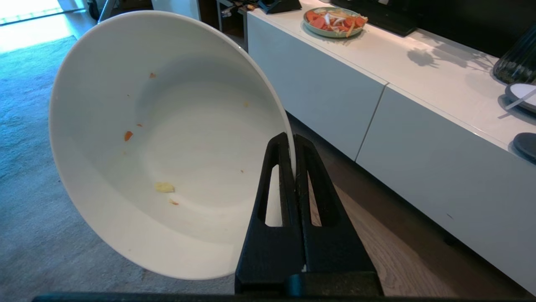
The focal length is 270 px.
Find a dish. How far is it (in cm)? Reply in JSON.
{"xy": [333, 22], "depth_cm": 80.0}
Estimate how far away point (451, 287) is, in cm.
74.6
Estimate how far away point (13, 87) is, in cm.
130.7
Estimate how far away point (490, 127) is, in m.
0.574
